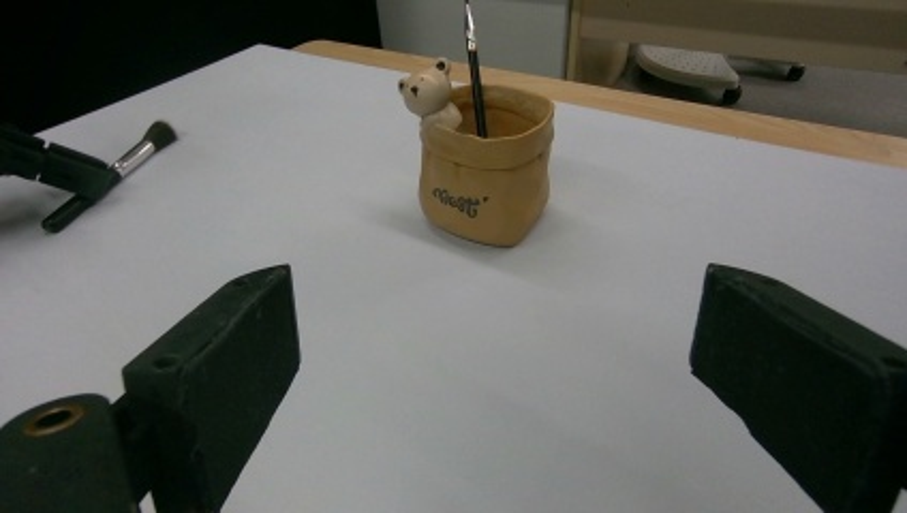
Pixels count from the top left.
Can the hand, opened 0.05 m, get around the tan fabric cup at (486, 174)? No.
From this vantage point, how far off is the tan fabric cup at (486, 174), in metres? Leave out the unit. 0.257
